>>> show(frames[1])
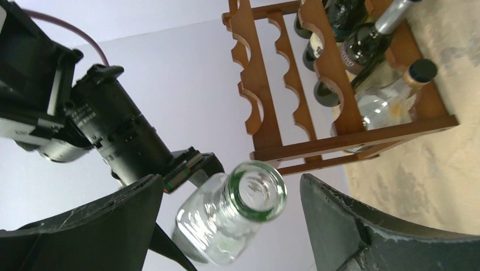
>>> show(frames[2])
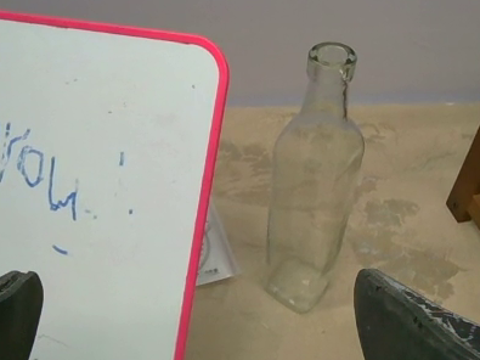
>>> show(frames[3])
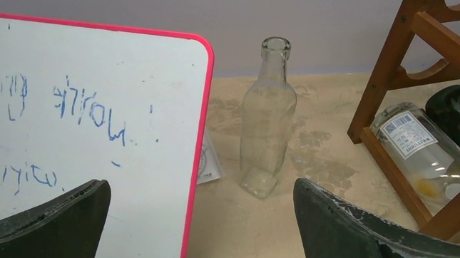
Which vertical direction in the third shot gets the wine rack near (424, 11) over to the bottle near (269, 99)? down
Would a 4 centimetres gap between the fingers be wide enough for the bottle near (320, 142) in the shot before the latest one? nope
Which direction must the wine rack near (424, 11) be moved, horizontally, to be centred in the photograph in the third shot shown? left
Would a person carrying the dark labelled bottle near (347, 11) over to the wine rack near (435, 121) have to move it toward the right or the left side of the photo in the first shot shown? right
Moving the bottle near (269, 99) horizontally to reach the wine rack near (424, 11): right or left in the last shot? right
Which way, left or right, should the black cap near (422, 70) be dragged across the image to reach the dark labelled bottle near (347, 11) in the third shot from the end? left
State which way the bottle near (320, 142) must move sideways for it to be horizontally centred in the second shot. left
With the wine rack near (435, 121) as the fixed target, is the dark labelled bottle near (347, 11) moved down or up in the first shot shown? down
